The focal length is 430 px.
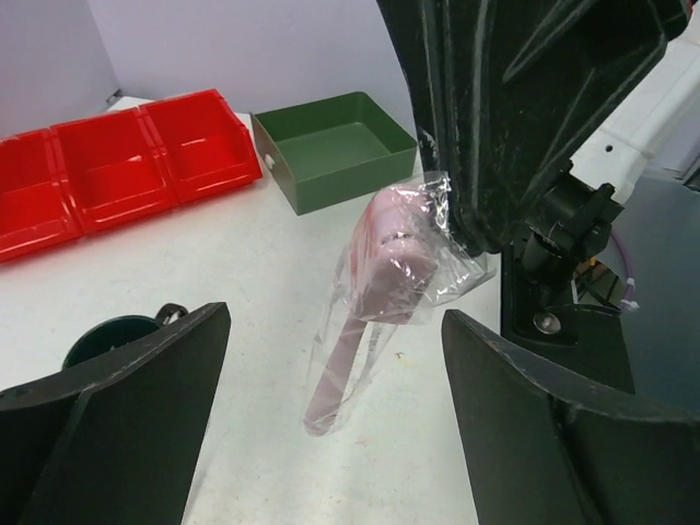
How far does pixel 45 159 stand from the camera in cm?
59.7

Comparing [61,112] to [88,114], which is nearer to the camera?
[61,112]

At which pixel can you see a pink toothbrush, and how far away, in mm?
[372,290], 96 mm

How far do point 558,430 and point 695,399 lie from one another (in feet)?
1.67

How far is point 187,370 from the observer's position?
0.11 metres

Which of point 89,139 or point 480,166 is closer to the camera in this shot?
point 480,166

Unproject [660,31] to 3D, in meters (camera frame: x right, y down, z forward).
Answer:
(0.079, -0.060, 0.108)

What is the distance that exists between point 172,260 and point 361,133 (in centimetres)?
38.1

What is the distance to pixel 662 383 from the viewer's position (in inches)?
17.71

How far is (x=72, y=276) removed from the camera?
51.9 centimetres

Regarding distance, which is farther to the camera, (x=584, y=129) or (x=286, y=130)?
(x=286, y=130)

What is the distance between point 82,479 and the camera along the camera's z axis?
70 mm

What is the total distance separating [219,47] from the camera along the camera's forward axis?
2.402 ft

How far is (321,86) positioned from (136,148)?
31.9 cm

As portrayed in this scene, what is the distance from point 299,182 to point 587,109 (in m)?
0.47

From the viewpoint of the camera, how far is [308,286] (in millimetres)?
519

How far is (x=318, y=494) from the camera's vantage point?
0.37 metres

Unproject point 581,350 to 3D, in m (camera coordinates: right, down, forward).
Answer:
(0.258, 0.092, 0.471)
